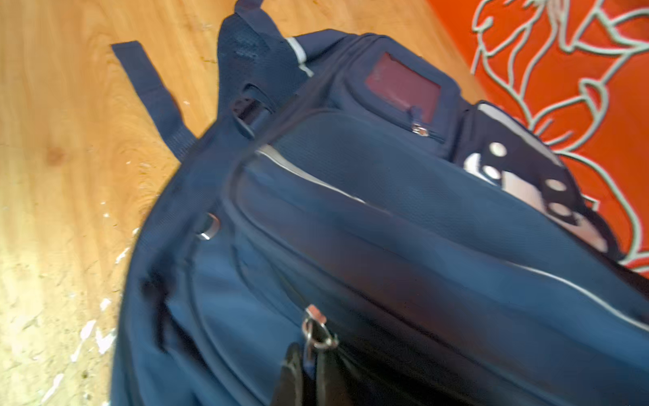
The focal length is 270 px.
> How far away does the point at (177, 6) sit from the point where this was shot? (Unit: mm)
I'd say 292 millimetres.
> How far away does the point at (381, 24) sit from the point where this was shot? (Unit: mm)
I'd say 443 millimetres.
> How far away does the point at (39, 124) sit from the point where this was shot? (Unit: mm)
I'd say 200 millimetres.
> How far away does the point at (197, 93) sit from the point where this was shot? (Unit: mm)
I'd say 265 millimetres.
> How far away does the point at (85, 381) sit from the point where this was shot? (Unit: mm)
I'd say 164 millimetres.
